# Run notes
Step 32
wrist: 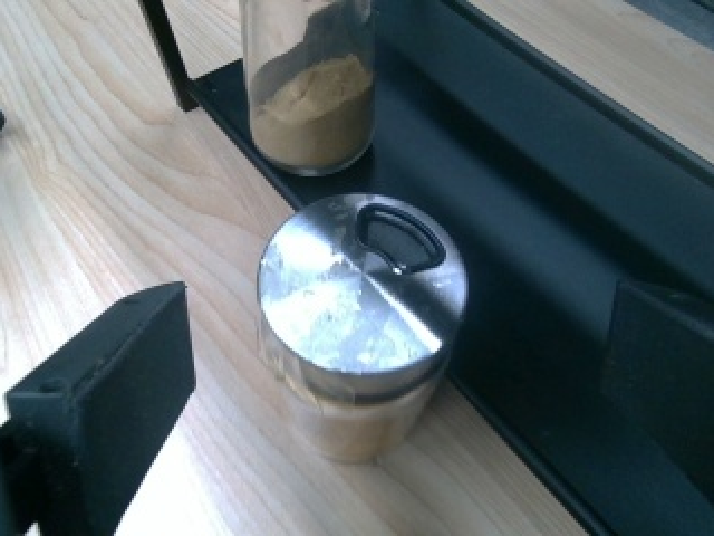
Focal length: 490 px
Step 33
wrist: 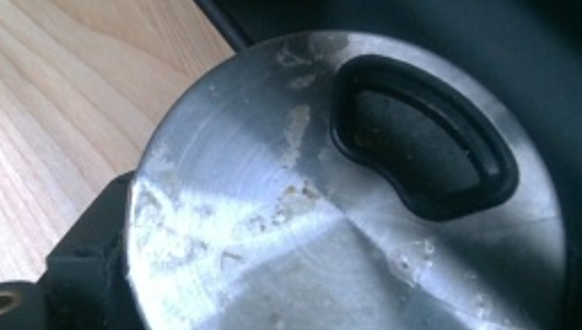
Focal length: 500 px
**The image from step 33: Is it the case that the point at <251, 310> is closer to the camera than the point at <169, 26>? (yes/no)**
Yes.

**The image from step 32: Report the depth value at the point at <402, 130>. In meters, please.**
Depth: 0.293 meters.

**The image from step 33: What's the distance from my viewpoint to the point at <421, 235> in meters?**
0.071 meters from the camera.

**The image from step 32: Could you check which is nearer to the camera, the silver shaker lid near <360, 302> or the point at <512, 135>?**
The silver shaker lid near <360, 302>, it seems.

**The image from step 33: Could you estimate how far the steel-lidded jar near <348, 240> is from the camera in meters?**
Approximately 0.070 meters.

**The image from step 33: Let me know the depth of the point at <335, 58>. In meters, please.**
It's 0.080 meters away.

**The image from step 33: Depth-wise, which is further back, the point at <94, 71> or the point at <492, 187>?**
The point at <94, 71>, I'd say.

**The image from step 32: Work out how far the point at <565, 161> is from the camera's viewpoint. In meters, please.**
It's roughly 0.284 meters from the lens.

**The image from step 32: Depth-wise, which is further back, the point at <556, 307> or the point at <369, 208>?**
Probably the point at <556, 307>.

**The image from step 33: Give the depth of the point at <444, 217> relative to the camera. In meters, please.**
Approximately 0.071 meters.

